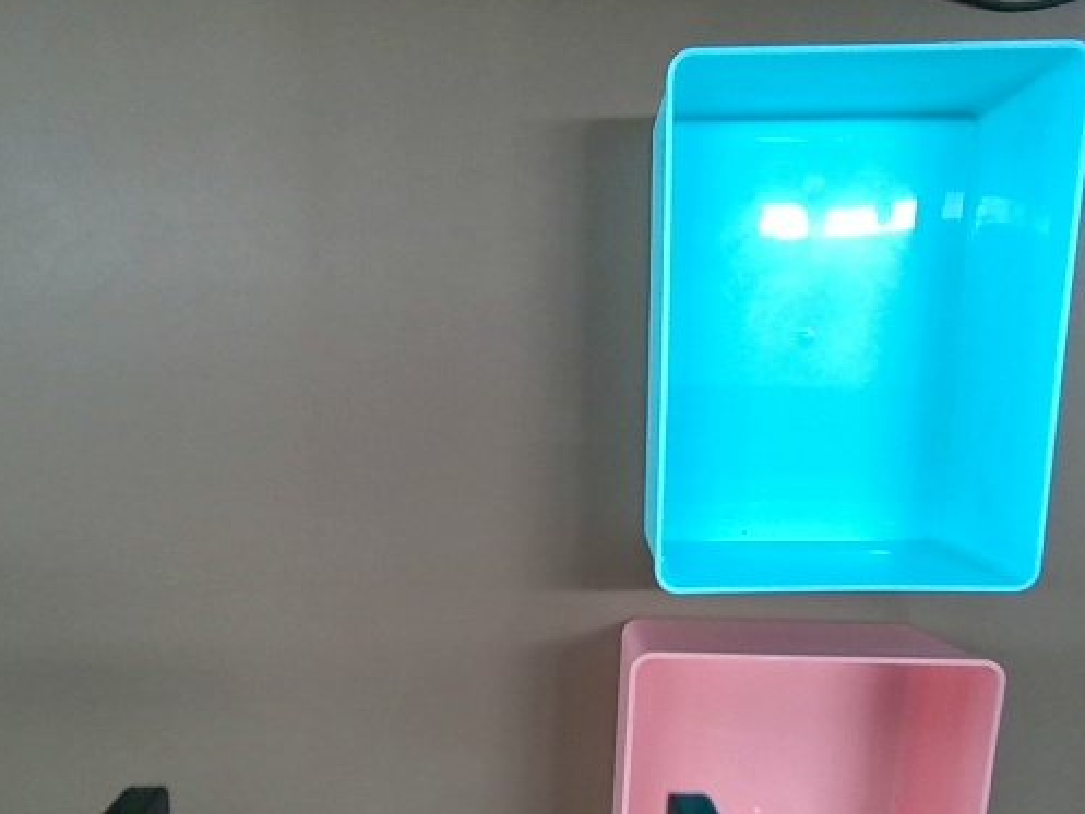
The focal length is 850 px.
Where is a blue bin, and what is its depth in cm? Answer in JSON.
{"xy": [658, 330], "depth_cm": 54.4}
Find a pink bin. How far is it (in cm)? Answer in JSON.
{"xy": [802, 788], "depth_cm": 65.6}
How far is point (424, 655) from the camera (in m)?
0.649
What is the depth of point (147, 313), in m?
0.605
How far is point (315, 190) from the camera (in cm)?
58.7
